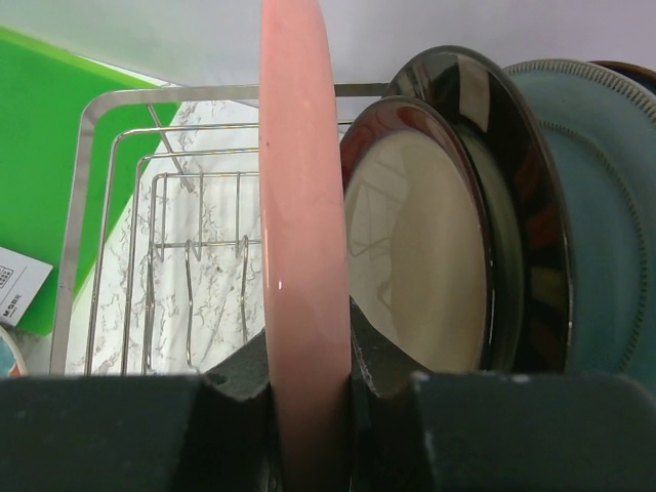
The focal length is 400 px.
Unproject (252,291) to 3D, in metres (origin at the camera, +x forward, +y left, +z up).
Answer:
(0.337, 0.062, -0.037)

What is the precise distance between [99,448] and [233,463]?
0.070 ft

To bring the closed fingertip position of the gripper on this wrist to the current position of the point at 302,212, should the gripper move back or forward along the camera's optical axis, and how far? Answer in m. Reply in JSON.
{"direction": "back", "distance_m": 0.075}

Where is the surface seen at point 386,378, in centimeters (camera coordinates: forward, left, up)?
(7.4, -1.1, -2.4)

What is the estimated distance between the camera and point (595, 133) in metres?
0.156

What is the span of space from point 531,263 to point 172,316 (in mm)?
280

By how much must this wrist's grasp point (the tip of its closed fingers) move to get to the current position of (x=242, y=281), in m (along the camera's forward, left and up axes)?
(0.190, 0.069, -0.008)

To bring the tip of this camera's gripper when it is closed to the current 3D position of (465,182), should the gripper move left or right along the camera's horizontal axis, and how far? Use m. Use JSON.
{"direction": "right", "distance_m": 0.058}

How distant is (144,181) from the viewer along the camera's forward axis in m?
0.363

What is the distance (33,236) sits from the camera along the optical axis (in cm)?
33.4

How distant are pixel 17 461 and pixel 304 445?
5.1cm

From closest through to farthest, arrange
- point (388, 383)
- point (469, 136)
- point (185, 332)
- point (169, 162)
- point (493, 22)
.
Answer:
point (388, 383)
point (469, 136)
point (493, 22)
point (185, 332)
point (169, 162)

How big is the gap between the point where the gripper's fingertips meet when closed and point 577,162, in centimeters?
11.8

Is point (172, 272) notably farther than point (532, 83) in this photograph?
Yes

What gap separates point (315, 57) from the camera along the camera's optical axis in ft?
0.265

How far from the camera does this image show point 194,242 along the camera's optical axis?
1.132ft

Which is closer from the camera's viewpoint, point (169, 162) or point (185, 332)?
point (185, 332)

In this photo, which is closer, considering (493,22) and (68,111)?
(493,22)

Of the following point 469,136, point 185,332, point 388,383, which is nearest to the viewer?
point 388,383

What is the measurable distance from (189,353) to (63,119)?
0.825 ft

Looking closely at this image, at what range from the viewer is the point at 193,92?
0.870 feet

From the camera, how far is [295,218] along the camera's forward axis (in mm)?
74

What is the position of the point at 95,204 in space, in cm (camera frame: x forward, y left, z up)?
(35.0, 20.3, 3.7)

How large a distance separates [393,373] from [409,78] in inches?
7.02

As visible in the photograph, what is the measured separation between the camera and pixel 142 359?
1.036 ft

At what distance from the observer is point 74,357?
1.036 ft
